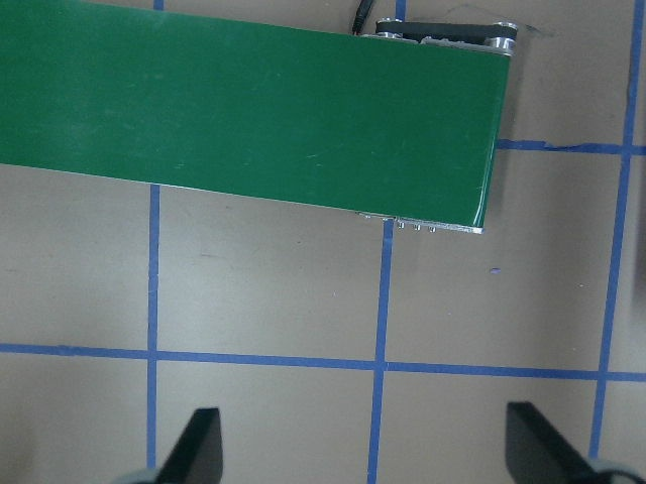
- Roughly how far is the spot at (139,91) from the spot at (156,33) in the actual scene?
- roughly 2.0 in
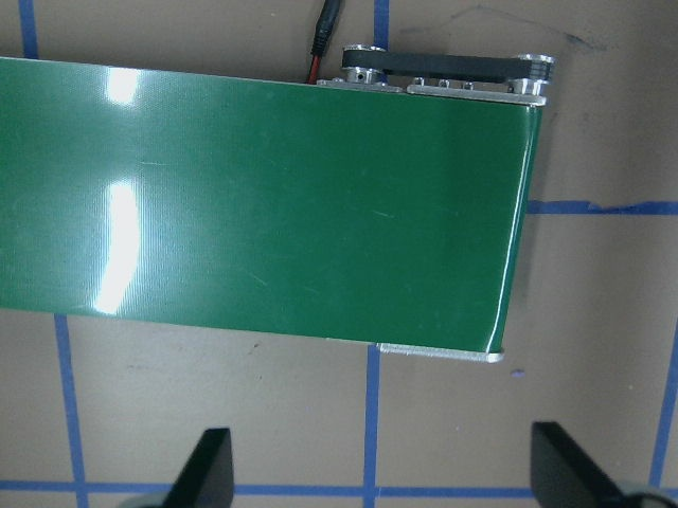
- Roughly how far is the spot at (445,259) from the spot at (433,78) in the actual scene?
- roughly 4.3 in
